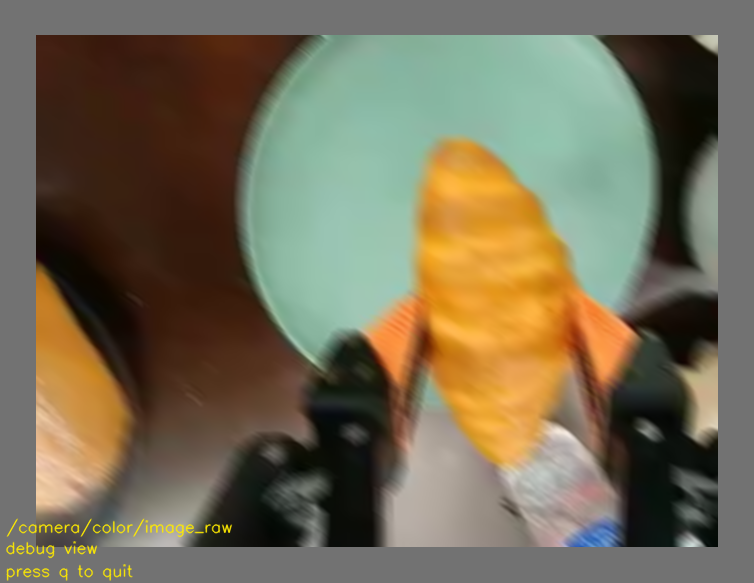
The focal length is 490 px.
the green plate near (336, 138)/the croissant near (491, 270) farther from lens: The green plate.
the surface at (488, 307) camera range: 16.7 cm.
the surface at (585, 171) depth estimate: 29.5 cm.
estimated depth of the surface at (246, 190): 26.3 cm.
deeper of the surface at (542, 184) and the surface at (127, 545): The surface at (127, 545).
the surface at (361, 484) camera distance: 12.4 cm.
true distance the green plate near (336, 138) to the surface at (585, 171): 15.6 cm.
